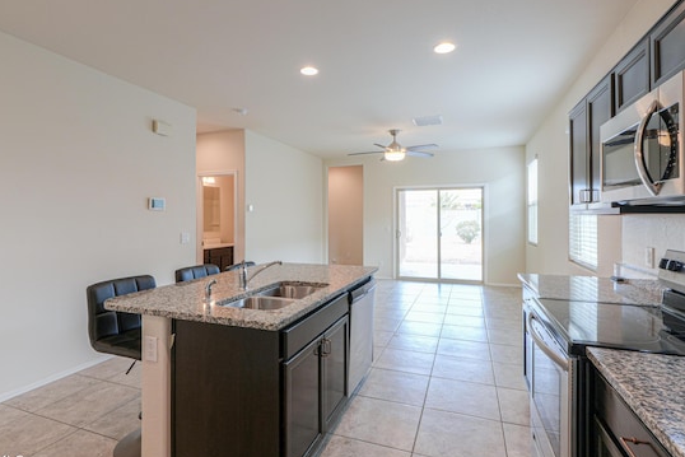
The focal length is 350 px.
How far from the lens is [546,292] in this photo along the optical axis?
208 cm

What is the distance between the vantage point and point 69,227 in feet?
9.92

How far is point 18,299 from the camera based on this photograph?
8.93 ft

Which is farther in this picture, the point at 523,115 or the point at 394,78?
the point at 523,115

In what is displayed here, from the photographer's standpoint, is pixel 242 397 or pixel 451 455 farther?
pixel 451 455

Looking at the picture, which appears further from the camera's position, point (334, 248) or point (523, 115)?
point (334, 248)

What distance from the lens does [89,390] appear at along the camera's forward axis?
9.30 feet

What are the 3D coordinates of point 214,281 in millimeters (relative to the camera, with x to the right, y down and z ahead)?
(-867, 359, 2391)

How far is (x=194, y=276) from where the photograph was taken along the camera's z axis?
10.4 feet

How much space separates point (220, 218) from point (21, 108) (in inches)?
175

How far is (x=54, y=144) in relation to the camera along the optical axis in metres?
2.90

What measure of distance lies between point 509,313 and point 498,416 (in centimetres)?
272

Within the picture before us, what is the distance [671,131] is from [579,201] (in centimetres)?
108

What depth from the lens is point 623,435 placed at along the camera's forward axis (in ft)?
3.34

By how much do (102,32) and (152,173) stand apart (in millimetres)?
1539

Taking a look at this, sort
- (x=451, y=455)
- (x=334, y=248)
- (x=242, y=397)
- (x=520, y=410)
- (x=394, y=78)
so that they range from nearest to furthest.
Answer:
(x=242, y=397)
(x=451, y=455)
(x=520, y=410)
(x=394, y=78)
(x=334, y=248)

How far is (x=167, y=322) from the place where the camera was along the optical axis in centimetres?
176

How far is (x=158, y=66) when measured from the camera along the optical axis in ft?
10.1

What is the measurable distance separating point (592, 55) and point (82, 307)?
4912 mm

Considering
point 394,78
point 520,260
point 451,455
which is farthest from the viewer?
point 520,260

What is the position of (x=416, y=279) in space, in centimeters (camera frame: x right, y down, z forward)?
(154, 104, 731)

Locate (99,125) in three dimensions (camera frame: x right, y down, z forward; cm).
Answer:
(-228, -97, 324)

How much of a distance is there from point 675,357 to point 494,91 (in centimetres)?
318
